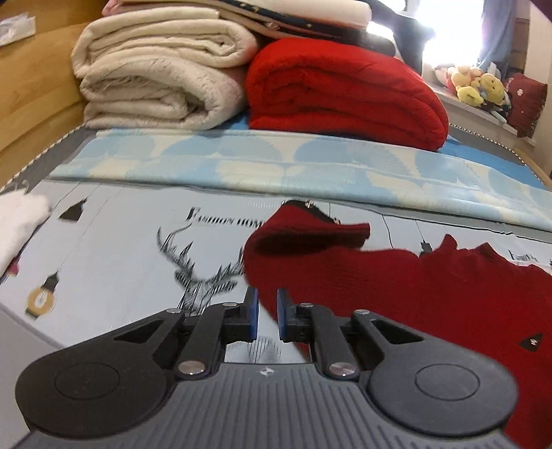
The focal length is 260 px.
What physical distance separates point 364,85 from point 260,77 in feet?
0.808

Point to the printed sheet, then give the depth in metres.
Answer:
[121, 249], 0.321 metres

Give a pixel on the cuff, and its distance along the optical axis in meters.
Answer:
[311, 231], 0.304 meters

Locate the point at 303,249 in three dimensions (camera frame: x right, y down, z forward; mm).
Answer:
(41, 23, 312)

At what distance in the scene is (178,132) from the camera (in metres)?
0.606

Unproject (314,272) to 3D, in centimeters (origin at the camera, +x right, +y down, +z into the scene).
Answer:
(5.2, 4.9, 29.3)

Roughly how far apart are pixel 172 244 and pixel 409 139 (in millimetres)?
636

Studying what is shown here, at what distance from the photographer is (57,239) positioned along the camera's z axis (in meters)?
0.319

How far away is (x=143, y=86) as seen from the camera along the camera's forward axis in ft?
1.854

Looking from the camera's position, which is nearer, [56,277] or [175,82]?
[56,277]

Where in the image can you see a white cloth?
(17, 221)

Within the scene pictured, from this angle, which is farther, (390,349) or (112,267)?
(112,267)

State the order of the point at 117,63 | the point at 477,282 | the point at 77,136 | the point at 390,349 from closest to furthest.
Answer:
the point at 390,349
the point at 477,282
the point at 117,63
the point at 77,136

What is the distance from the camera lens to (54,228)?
1.101ft

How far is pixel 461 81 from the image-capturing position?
88.2cm

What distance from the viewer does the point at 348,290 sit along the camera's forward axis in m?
0.275

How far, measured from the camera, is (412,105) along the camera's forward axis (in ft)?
1.687

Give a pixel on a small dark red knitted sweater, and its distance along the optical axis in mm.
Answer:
(431,287), 280 mm

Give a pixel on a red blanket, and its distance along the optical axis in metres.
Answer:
(345, 90), 0.527 metres

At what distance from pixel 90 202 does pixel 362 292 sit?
1.545ft

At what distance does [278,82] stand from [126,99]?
44.8 cm

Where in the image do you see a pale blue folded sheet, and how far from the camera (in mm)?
[276, 162], 508 mm

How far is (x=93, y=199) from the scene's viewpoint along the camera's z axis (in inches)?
15.72
